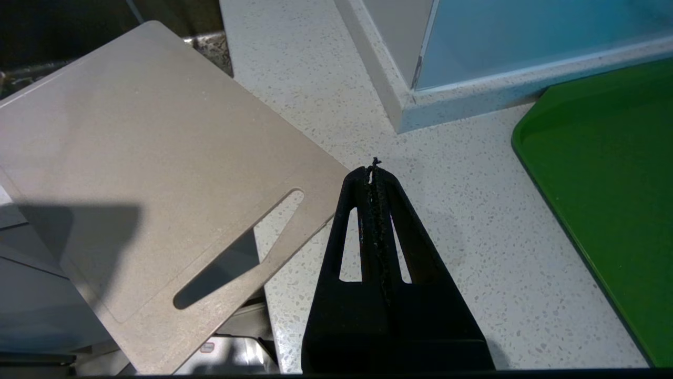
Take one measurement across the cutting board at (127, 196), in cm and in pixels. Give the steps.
Physical size ≈ 24.8 cm
Opposite edges: (59, 263), (241, 87)
Size in the image = √((241 − 59)² + (263 − 87)²) = 253 px
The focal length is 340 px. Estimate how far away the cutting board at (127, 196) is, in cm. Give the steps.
Distance from the camera = focal length × physical size ÷ size in the image = 340 × 24.8 ÷ 253 = 33.3 cm
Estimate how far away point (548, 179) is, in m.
0.341
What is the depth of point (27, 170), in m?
0.345
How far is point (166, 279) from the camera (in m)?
0.293
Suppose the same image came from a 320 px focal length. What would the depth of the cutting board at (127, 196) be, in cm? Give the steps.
Distance from the camera = focal length × physical size ÷ size in the image = 320 × 24.8 ÷ 253 = 31.4 cm
